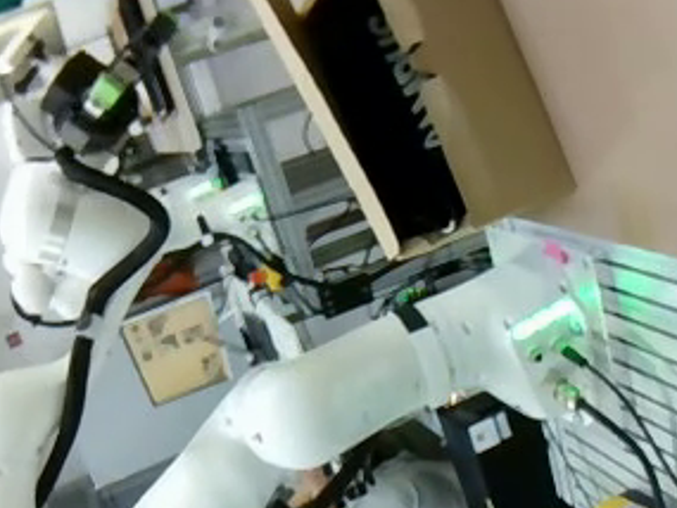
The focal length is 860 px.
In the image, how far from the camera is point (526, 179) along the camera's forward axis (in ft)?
1.93

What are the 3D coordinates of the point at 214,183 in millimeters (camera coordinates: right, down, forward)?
(-396, -230, 2769)

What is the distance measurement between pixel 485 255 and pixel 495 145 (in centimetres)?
210.7

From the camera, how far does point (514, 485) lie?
7.551 ft

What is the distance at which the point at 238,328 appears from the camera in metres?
3.40

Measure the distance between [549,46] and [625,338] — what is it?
0.42 m

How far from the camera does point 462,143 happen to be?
0.59m

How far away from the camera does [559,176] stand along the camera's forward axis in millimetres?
595

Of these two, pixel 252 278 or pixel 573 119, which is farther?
pixel 252 278

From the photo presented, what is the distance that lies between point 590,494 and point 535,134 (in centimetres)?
64.2

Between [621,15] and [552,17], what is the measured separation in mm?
75

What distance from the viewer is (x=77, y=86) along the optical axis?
82.8 centimetres

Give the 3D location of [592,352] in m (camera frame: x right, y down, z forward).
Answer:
(0.278, 0.104, 0.914)

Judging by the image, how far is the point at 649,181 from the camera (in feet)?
1.67

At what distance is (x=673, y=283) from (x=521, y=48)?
296 mm

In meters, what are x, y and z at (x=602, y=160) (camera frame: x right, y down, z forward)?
(0.172, -0.065, 0.553)

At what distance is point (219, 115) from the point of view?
274.7 centimetres

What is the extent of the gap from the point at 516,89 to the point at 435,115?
60 mm

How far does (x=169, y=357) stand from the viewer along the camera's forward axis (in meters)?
3.75
